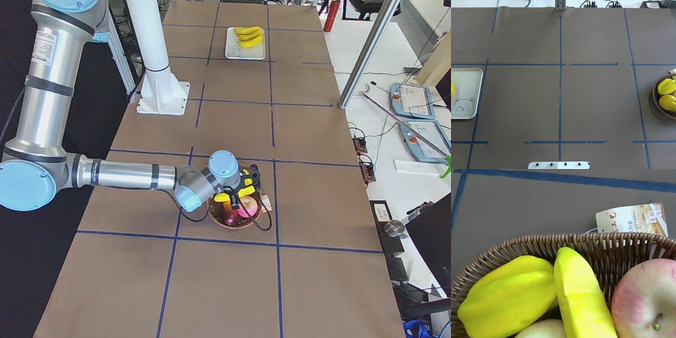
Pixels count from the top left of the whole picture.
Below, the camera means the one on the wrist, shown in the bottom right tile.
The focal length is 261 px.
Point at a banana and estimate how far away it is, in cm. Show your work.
Pixel: (590, 332)
Edge pixels: (564, 327), (610, 316)
Size in pixels = √((610 - 564)² + (327 - 316)²) = 47 px
True size ≈ 3.6 cm
Distance = focal length · true size / size in pixels = 261 · 3.6 / 47 = 20.0 cm
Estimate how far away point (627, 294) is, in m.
0.194
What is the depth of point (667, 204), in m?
0.277
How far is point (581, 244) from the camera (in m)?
0.249
